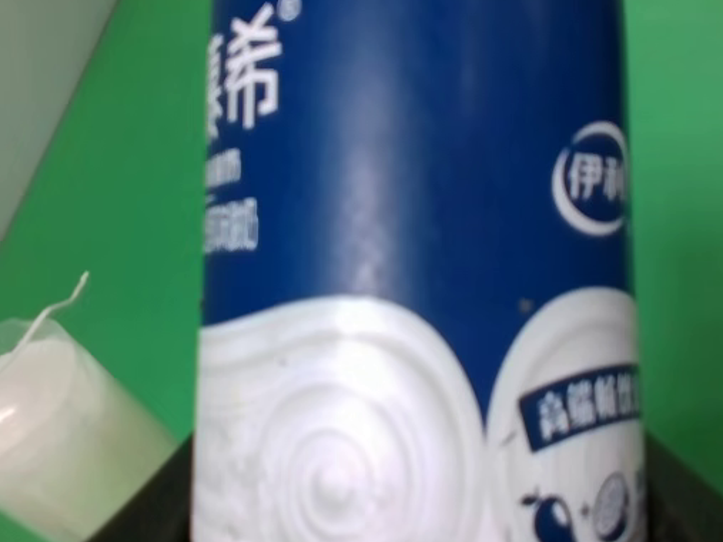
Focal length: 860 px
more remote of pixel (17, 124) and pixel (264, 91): pixel (17, 124)
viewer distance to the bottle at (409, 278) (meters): 0.075
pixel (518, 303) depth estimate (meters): 0.076
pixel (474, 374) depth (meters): 0.075
